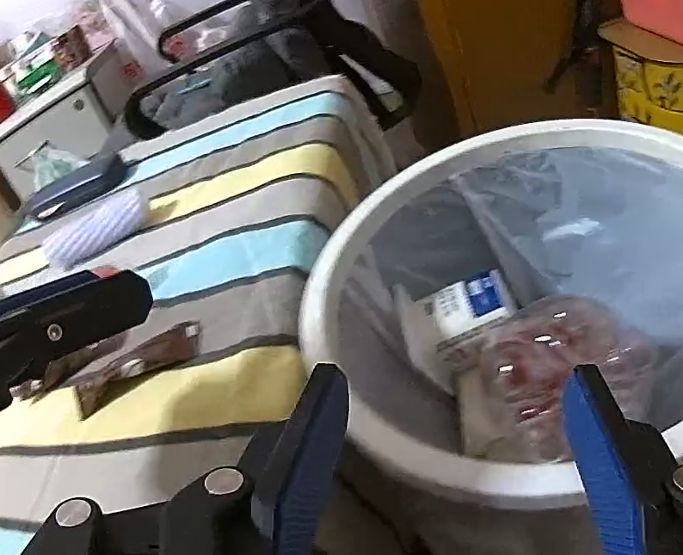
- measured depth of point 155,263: 37.1 centimeters
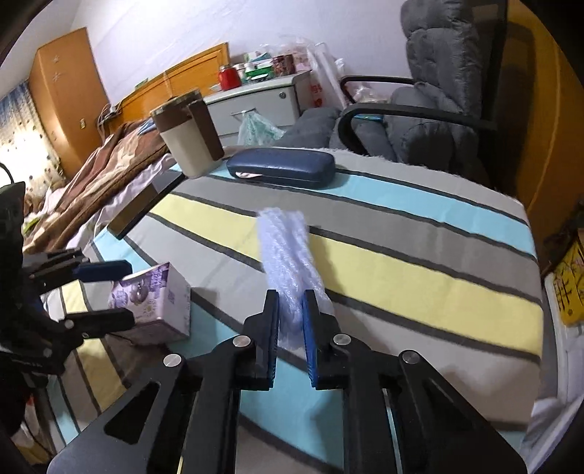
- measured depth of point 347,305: 15.3 centimeters
